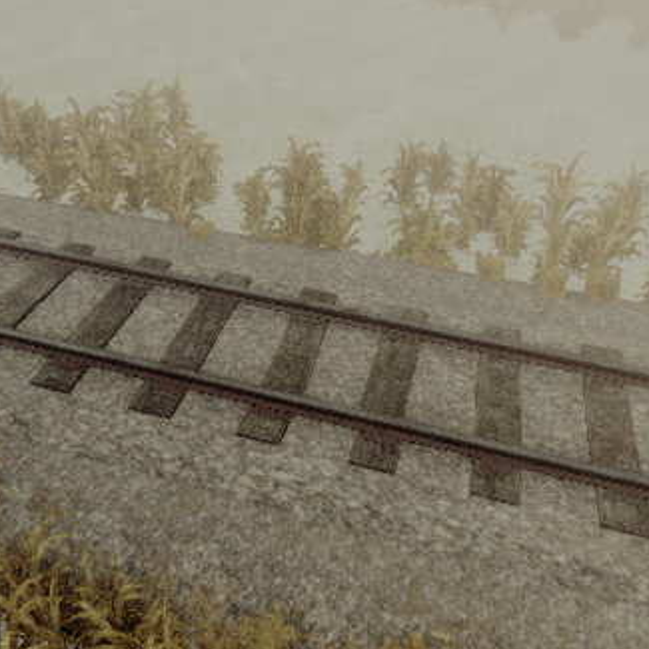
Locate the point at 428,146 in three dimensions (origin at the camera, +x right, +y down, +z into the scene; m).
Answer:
(2.49, -4.29, 14.67)

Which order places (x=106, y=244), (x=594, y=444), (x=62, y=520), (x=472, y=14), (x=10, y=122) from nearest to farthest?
(x=62, y=520)
(x=594, y=444)
(x=106, y=244)
(x=10, y=122)
(x=472, y=14)

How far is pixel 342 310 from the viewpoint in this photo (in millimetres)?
8243

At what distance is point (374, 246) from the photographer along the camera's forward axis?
11.6m

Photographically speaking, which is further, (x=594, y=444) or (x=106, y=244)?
(x=106, y=244)

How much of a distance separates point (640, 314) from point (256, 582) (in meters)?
6.20

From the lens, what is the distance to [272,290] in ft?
29.1

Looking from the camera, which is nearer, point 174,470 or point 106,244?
point 174,470

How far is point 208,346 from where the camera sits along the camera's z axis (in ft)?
26.1

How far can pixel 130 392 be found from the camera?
748 centimetres

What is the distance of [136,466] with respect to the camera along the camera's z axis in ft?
22.8

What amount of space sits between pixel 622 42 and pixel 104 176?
61.3 ft

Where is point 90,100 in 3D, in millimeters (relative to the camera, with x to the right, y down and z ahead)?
(-6171, -5953, 16146)

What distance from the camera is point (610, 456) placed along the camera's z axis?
23.0 ft

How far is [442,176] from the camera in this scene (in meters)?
12.1

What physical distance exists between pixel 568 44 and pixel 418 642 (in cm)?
2041

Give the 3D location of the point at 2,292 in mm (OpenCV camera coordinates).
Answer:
(-4265, -498, 8640)

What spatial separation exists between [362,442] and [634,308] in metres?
4.75

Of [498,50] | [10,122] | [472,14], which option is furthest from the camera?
[472,14]

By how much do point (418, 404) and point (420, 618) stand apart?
217 centimetres

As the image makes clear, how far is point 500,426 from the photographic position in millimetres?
7233

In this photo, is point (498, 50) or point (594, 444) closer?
point (594, 444)

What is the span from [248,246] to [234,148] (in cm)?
532
